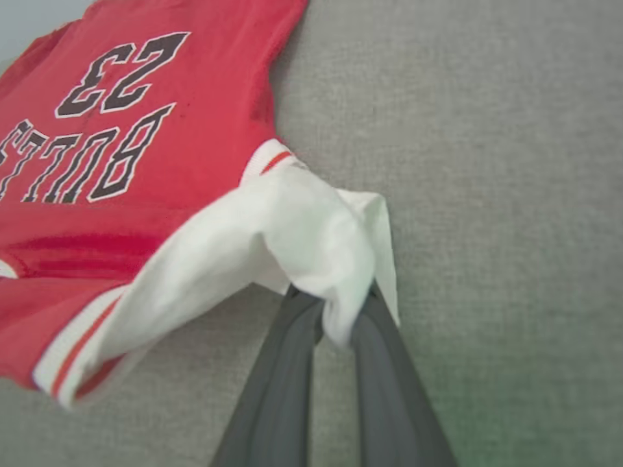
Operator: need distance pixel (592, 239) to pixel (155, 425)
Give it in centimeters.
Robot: Just about 17.2 cm.
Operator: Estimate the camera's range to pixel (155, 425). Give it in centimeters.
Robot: 11.8 cm from the camera.
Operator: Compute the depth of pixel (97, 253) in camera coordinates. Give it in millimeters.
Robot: The camera is 149 mm from pixel (97, 253).
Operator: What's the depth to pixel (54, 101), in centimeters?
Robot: Looks like 24.6 cm.
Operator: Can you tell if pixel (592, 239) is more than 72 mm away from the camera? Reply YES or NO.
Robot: YES
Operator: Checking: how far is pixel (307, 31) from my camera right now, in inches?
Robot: I'd say 7.6 in.
